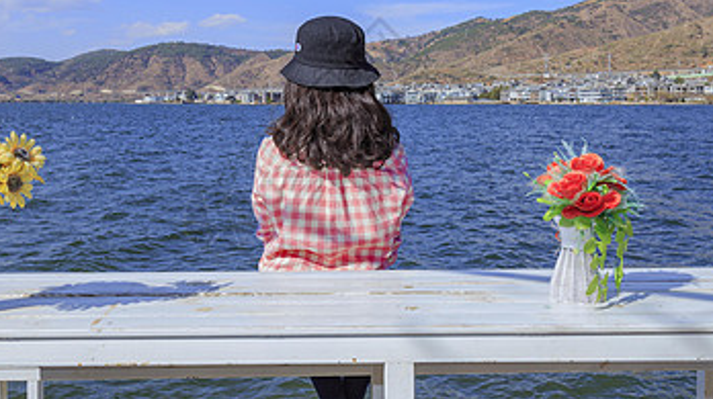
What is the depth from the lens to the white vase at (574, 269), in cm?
230.5
